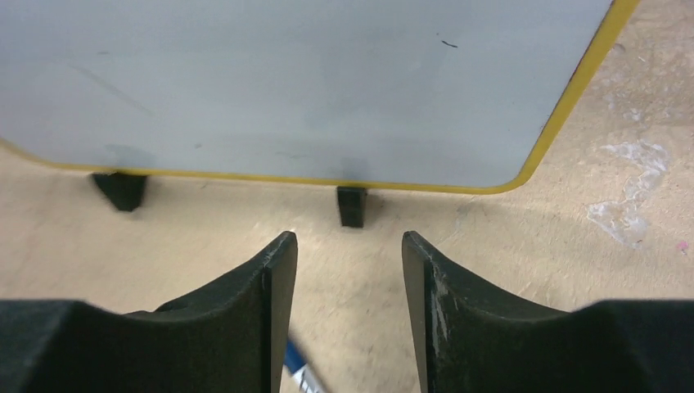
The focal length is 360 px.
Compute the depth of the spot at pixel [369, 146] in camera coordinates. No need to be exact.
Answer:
About 6 in from the camera.
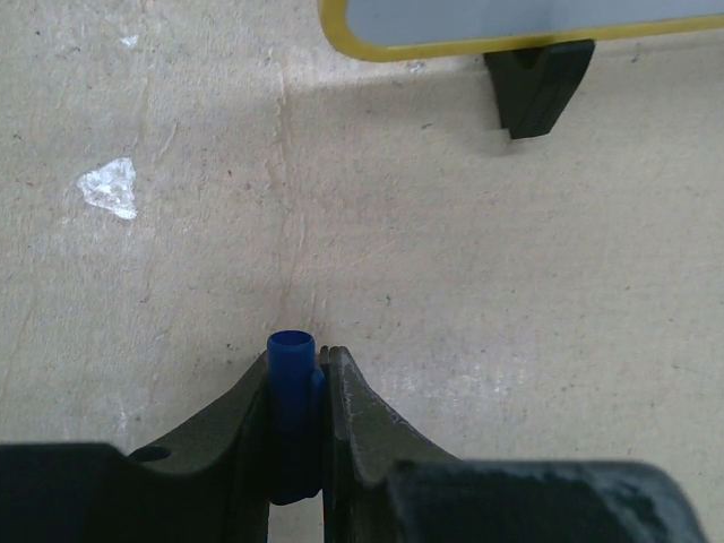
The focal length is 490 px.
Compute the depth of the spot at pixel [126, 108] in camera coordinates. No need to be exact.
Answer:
About 5 in from the camera.
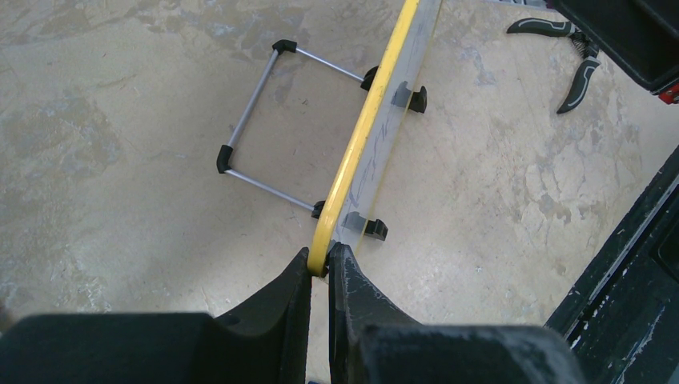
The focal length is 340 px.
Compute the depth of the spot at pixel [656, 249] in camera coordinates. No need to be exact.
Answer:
About 16 in from the camera.
